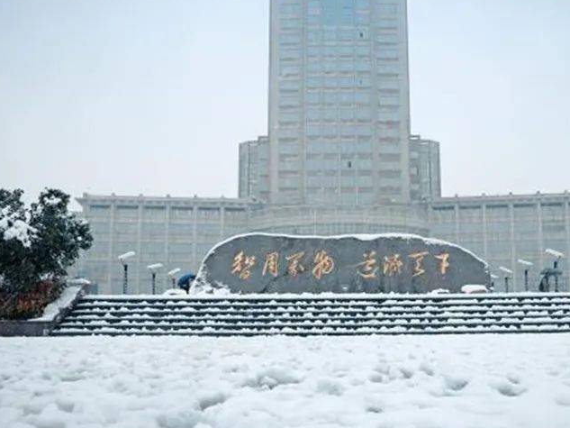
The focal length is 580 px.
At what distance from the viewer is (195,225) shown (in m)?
76.0

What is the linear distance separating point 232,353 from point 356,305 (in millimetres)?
9501

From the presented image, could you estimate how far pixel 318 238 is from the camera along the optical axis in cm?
2141

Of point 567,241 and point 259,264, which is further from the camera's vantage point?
point 567,241

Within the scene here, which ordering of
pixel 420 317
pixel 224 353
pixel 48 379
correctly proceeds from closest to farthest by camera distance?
pixel 48 379, pixel 224 353, pixel 420 317

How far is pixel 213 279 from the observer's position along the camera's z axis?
20510 mm

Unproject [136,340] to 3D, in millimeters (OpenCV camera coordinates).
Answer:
(-2118, 1816, 8696)

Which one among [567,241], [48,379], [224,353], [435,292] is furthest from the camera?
[567,241]

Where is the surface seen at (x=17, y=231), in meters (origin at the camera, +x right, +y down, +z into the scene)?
(-7.27, 0.47, 16.87)

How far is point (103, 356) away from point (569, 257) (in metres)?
72.7

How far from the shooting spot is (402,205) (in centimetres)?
7143

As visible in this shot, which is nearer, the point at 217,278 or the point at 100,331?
the point at 100,331

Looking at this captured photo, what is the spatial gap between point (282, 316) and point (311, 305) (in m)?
1.15

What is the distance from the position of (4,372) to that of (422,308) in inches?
464

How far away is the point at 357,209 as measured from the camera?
210 feet

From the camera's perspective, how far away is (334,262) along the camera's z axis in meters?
20.5

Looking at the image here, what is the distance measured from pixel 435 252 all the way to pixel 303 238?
188 inches

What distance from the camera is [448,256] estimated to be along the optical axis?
20.1m

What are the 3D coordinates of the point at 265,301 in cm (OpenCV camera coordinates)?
(-52, 237, 1603)

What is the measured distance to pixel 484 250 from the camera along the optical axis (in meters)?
71.2

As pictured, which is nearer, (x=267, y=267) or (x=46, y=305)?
(x=46, y=305)

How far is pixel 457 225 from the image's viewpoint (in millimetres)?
72693

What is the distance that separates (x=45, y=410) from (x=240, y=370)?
5.81 feet
